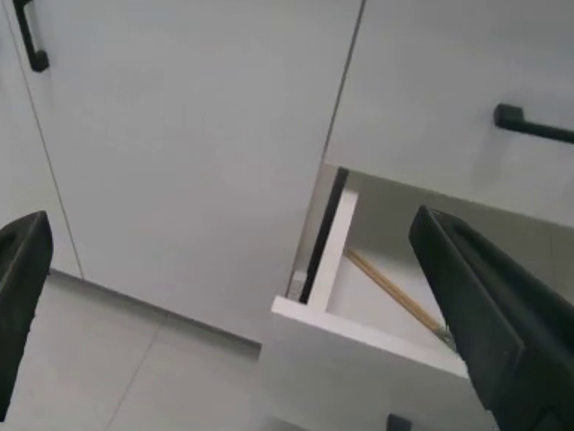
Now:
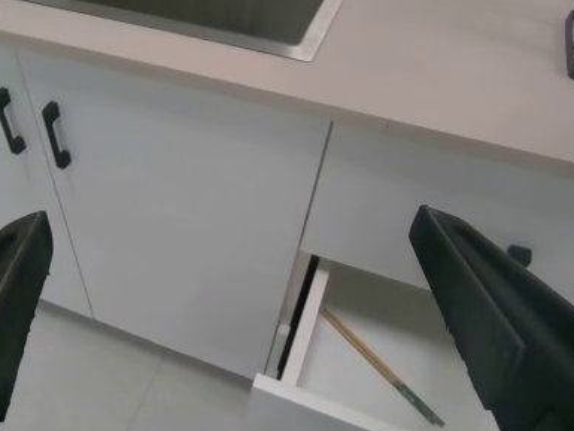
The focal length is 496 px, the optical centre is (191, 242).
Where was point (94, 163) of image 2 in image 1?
[77, 67]
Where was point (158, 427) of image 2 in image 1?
[156, 402]
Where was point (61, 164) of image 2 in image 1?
[39, 68]
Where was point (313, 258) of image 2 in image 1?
[340, 174]
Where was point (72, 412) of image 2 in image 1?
[58, 385]
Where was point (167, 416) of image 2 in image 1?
[166, 390]
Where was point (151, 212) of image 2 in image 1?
[144, 128]
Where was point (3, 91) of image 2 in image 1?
out of view
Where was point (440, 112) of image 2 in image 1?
out of view
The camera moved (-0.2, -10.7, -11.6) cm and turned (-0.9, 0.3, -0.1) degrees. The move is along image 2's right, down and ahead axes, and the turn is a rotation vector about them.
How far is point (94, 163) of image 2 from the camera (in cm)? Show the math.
Match in image 1: (77, 67)
Lens distortion: small
Corrected for the turn = (77, 67) rotated by (0.9, -0.3, 0.1) degrees = (74, 58)
Parallax in y = 58 - 163 = -105 px
Pixels from centre = 58 - 242 = -184 px
Depth = (focal length × move down - pixels from centre × move ahead) / parallax = (496 × (-10.7) - (-184) × (-11.6)) / (-105) = (-5307.2 - 2134.4) / (-105) = -7441.6 / (-105) = 70.9 cm
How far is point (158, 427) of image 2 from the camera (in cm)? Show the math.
Match in image 1: (156, 402)
Lens distortion: small
Corrected for the turn = (156, 402) rotated by (0.9, -0.3, 0.1) degrees = (153, 393)
Parallax in y = 393 - 427 = -34 px
Pixels from centre = 393 - 242 = 151 px
Depth = (focal length × move down - pixels from centre × move ahead) / parallax = (496 × (-10.7) - 151 × (-11.6)) / (-34) = (-5307.2 - (-1751.6)) / (-34) = -3555.6 / (-34) = 104.6 cm
